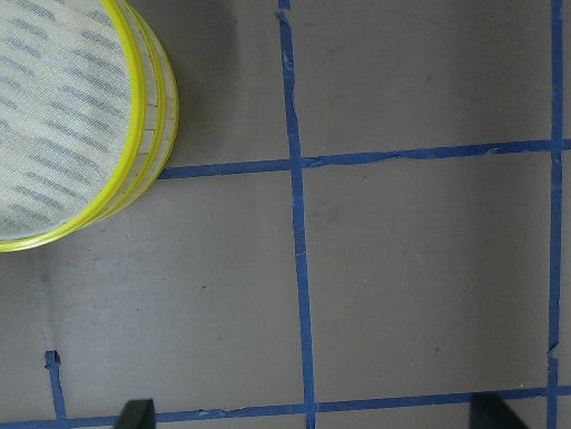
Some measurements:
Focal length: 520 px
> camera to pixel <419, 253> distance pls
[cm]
48.6
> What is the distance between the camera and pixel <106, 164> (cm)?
37.7
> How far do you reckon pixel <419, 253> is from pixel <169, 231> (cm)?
23.3
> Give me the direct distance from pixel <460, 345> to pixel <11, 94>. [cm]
44.3
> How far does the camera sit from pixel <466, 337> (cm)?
49.9
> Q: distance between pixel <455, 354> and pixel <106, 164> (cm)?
36.3
